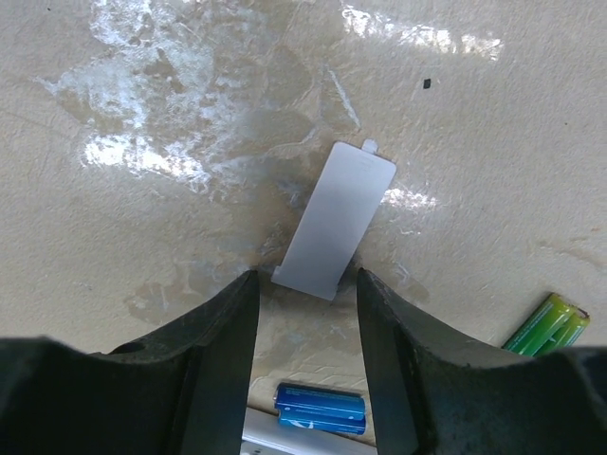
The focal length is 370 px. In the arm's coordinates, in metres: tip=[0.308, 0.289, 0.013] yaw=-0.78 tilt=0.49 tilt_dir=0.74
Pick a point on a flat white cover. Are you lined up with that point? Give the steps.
Flat white cover: pixel (340, 216)
Where the gripper would land: (307, 275)
Gap right in the image ≈ 0.012 m
Gap up in the image ≈ 0.026 m
Image right, in the arm's axes = (cos(yaw), sin(yaw)) = (cos(-0.78), sin(-0.78)) = (0.711, -0.703)
Image up, in the arm's axes = (-sin(yaw), cos(yaw)) = (0.703, 0.711)
Move = gap right · image right + gap up · image up = 0.012 · (0.711, -0.703) + 0.026 · (0.703, 0.711) = (0.027, 0.010) m
Goal = tip + move = (0.308, 0.289) + (0.027, 0.010) = (0.335, 0.299) m
Distance to move = √(0.027² + 0.010²) = 0.029 m
Lined up (within 0.02 m)? 0.029 ≥ 0.02, so no
